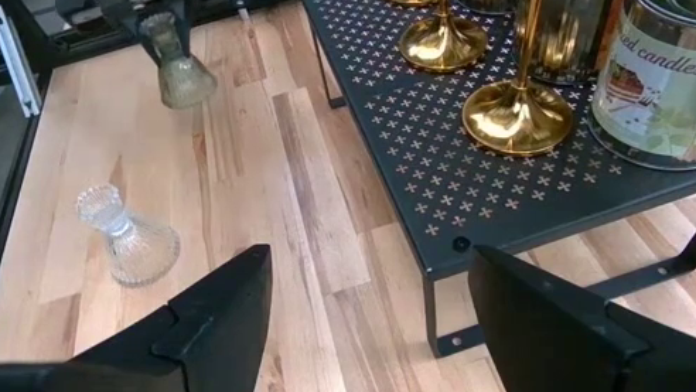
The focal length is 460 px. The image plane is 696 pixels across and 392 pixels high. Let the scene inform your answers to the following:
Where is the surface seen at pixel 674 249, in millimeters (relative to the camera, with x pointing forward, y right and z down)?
(373, 261, 43)

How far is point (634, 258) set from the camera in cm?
37.3

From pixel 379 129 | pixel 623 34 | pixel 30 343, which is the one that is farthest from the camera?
pixel 30 343

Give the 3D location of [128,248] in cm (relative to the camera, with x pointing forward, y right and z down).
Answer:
(42.4, -20.7, 4.9)

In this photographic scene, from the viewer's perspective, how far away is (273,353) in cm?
36.8

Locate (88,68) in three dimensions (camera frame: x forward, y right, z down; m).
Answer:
(0.674, -0.393, -0.193)

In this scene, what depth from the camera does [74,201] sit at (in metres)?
0.51

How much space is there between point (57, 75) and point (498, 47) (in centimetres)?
65.2

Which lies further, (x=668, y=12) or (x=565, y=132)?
(x=565, y=132)

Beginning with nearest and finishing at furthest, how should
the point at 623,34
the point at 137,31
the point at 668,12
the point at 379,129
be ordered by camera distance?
1. the point at 668,12
2. the point at 623,34
3. the point at 379,129
4. the point at 137,31

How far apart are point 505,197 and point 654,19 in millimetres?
110

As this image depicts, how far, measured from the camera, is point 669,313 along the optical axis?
345 millimetres

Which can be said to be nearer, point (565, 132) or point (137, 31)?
point (565, 132)

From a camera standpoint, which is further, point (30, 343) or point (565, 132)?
point (30, 343)

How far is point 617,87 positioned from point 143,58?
2.072 feet

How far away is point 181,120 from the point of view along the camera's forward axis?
565mm

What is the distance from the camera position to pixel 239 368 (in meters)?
0.08

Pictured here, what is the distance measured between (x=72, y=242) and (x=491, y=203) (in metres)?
0.43

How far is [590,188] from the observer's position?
258 millimetres

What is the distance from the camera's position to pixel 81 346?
39.7 cm

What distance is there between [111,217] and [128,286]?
0.09 m

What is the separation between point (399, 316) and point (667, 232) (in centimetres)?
23.1

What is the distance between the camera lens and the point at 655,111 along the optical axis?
0.774 feet
